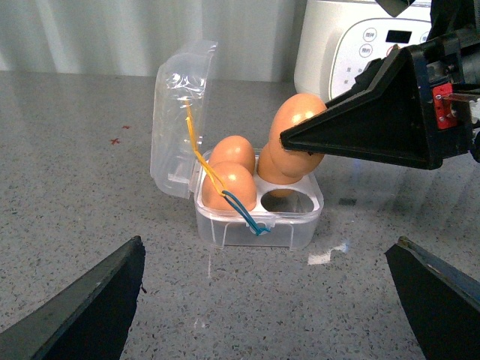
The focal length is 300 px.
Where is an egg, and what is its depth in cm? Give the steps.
Position in the image: (234, 149)
Endpoints: (213, 148), (254, 157)
Size in the image = √((254 − 213)² + (157 − 148)²) = 42 px
Real size ≈ 3.7 cm
Distance = focal length × real size ÷ size in the image = 300 × 3.7 ÷ 42 = 26.4 cm
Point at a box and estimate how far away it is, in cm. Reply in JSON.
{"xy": [290, 217], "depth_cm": 21.8}
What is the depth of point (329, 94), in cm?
43.2
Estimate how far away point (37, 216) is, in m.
0.257
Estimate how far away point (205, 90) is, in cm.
17.0
